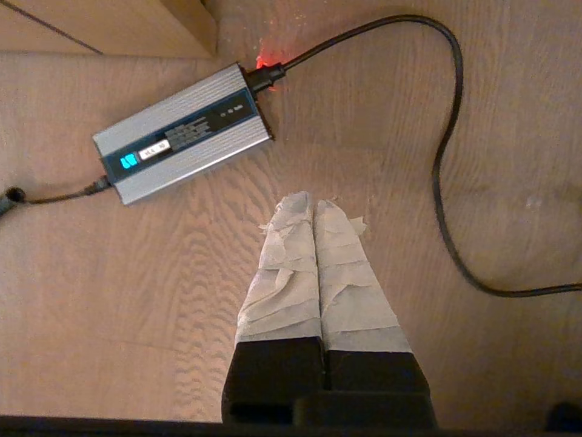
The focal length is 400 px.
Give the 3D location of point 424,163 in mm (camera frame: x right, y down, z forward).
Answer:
(174, -72, 527)

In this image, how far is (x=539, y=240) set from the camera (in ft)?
1.737

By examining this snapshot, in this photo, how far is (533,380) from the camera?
0.553 metres

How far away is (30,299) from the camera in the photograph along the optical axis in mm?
600

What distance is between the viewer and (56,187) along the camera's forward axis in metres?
0.569

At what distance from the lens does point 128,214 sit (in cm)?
56.6

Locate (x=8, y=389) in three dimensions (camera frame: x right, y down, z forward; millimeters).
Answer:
(-477, 289, 628)

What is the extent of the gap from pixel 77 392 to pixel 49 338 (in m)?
0.099

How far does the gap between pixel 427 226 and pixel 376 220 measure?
6.9 cm

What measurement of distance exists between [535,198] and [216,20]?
1.585 ft

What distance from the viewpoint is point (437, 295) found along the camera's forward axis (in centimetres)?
54.7

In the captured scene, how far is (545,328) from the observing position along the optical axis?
1.782 ft

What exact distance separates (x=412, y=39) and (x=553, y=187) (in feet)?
0.861

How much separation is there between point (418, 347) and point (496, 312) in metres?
0.115

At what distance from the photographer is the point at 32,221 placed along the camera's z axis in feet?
1.903

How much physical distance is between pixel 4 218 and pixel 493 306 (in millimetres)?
733

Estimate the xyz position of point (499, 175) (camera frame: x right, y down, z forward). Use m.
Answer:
(0.269, -0.056, 0.523)

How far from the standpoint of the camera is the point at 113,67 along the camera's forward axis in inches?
21.30
